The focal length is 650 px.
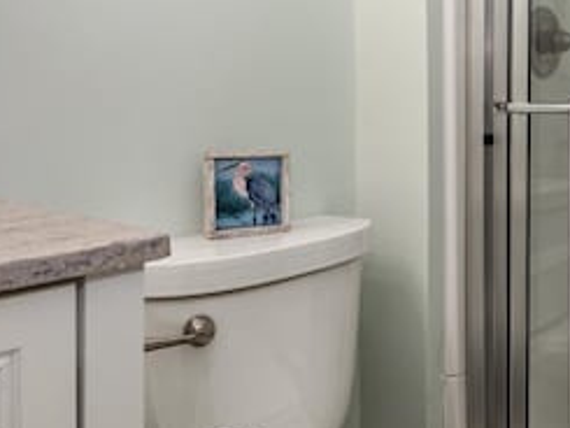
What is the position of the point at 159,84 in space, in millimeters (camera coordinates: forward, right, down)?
(1062, -187, -207)

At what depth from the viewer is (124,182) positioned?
1043 mm

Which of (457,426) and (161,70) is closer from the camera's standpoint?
(161,70)

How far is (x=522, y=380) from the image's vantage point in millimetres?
1271

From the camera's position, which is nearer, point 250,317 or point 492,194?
point 250,317

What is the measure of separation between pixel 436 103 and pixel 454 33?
0.14 meters

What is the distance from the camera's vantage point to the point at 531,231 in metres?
1.21

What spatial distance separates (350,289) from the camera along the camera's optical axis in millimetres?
1088

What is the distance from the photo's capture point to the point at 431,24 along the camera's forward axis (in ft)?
3.89

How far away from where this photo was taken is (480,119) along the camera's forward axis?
4.06ft

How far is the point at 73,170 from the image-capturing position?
100 centimetres

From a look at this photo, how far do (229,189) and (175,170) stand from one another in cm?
9

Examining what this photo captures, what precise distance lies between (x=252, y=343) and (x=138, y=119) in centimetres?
38

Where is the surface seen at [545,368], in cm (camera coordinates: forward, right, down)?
(124, 51, 30)

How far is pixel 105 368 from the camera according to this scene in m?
0.57

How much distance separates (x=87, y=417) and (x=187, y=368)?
1.23ft

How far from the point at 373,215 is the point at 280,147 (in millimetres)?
241

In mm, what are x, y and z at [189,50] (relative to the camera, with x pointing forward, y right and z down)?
(1087, -147, -271)

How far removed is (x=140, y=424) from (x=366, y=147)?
32.9 inches

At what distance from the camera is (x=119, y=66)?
3.34 feet
